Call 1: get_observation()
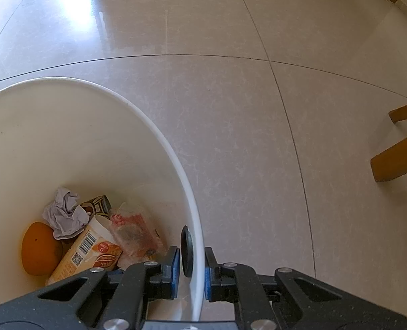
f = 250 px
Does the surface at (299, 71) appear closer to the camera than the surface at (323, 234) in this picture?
no
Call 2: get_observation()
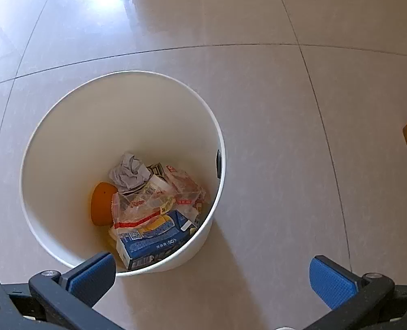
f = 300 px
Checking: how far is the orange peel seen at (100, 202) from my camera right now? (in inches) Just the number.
17.1
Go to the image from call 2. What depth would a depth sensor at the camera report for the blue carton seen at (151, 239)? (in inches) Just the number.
15.2
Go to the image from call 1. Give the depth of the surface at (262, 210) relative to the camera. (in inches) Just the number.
13.8
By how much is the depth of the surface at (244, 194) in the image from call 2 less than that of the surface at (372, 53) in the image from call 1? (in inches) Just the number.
6.7
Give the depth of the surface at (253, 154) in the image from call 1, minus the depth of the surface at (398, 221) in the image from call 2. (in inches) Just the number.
-3.9
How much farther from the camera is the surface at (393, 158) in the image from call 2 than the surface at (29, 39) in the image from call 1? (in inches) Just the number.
5.5
